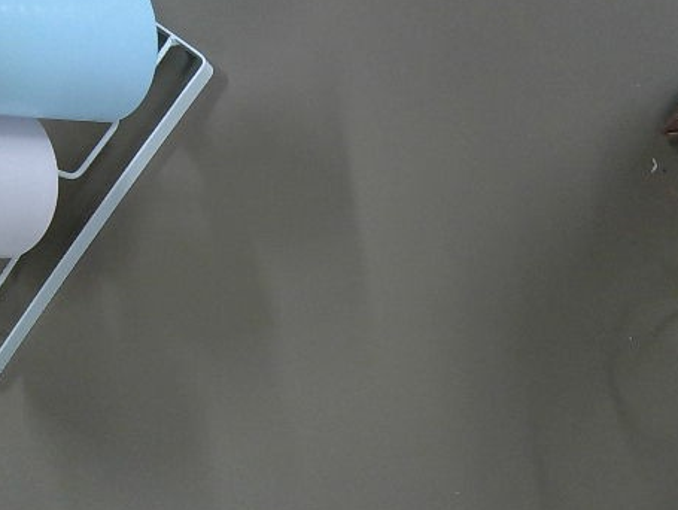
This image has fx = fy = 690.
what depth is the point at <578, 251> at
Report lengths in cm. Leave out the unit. 36.5
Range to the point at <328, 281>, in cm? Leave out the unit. 38.2
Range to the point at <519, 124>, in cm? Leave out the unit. 37.7
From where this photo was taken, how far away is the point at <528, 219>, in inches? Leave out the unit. 14.6
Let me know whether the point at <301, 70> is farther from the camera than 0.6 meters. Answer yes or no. no
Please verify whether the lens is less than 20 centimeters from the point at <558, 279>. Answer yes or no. no
